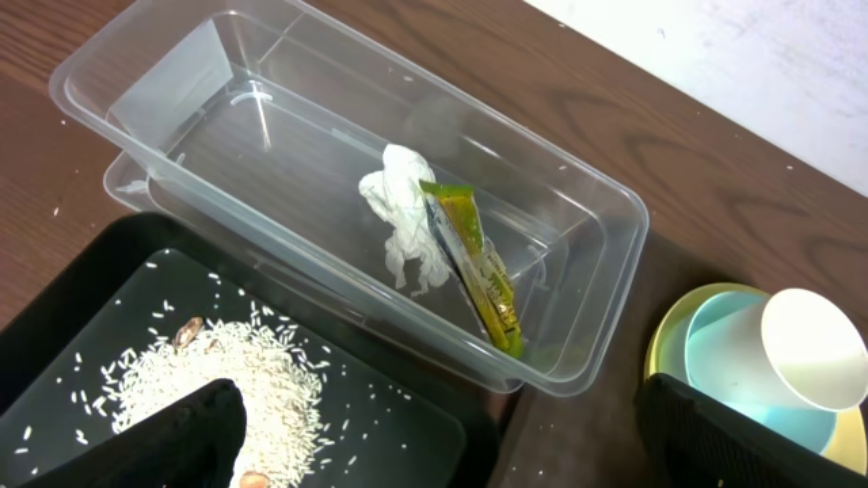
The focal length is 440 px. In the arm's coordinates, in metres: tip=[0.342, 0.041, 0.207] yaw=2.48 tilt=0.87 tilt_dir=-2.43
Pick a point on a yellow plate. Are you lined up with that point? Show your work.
Yellow plate: pixel (845, 452)
Going straight down, the gripper lands at: (359, 416)
Offset right in the image: about 0.371 m
Offset up in the image: about -0.020 m
Image right, in the arm's axes = (cos(yaw), sin(yaw)) = (cos(2.48), sin(2.48)) = (-0.789, 0.614)
Image up, in the arm's axes = (-sin(yaw), cos(yaw)) = (-0.614, -0.789)
Move = offset right * image right + offset up * image up = 0.371 * (-0.789, 0.614) + (-0.020) * (-0.614, -0.789) = (-0.280, 0.244) m
Goal = tip + move = (0.342, 0.041) + (-0.280, 0.244) = (0.062, 0.285) m
Distance to move = sqrt((-0.280)^2 + 0.244^2) = 0.371 m
Lined up (within 0.02 m)? 0.371 >= 0.02, so no
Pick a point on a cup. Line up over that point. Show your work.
Cup: pixel (776, 357)
Going straight down, the gripper lands at: (359, 416)
Offset right in the image: about 0.248 m
Offset up in the image: about 0.036 m
Image right, in the arm's axes = (cos(yaw), sin(yaw)) = (cos(2.48), sin(2.48)) = (-0.789, 0.614)
Image up, in the arm's axes = (-sin(yaw), cos(yaw)) = (-0.614, -0.789)
Move = offset right * image right + offset up * image up = 0.248 * (-0.789, 0.614) + 0.036 * (-0.614, -0.789) = (-0.218, 0.124) m
Goal = tip + move = (0.342, 0.041) + (-0.218, 0.124) = (0.124, 0.165) m
Distance to move = sqrt((-0.218)^2 + 0.124^2) = 0.251 m
Lined up before the move (within 0.02 m)? 0.251 >= 0.02, so no
